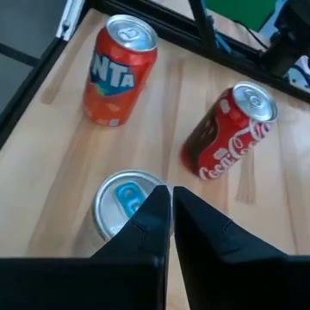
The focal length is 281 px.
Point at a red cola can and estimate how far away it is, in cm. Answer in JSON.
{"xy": [233, 129], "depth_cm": 28.5}
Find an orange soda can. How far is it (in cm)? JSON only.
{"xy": [118, 69], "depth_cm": 27.8}
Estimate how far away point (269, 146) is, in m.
0.45
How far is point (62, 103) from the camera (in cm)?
35.4
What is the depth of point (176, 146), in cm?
38.2
